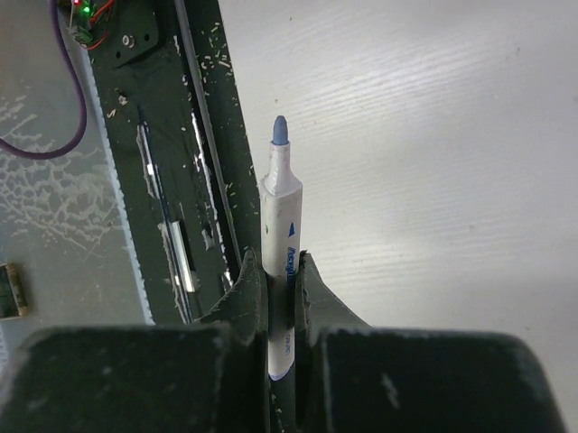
The camera sees pixel 148,283 at a depth of 36.5 centimetres.
Between pixel 125,308 and pixel 408,246, the greater distance from the camera belongs to pixel 125,308.
Relative to the camera, pixel 304,41 sits at a depth of 25.5 centimetres.
From pixel 304,41 to pixel 125,308 it is 33.1 centimetres.
Pixel 493,259 sits 21.9 centimetres from the camera.
The segment joining pixel 493,259 and pixel 408,286 has a length of 5.6 centimetres.
Pixel 275,171 lies at roughly 9.6 centimetres from the camera.
The z-distance from the camera to pixel 408,286 is 24.6 centimetres.
